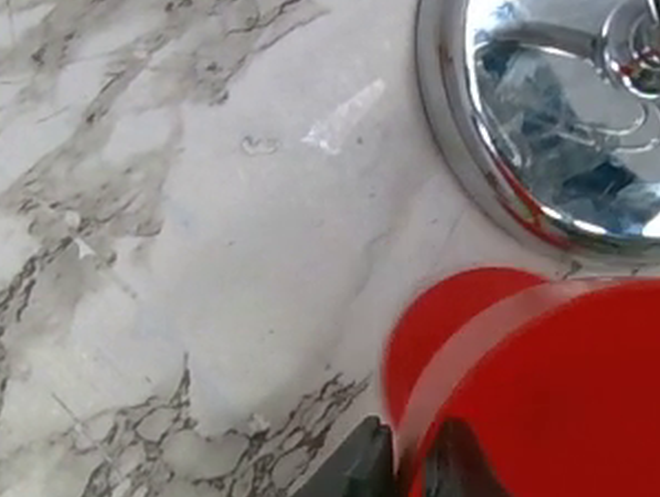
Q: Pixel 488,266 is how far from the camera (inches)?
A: 11.6
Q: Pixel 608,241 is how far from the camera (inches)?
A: 11.2
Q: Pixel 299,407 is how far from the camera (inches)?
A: 11.1
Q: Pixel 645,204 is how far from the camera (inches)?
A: 11.2
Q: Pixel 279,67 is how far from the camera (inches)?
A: 11.2
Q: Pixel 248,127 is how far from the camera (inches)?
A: 11.1
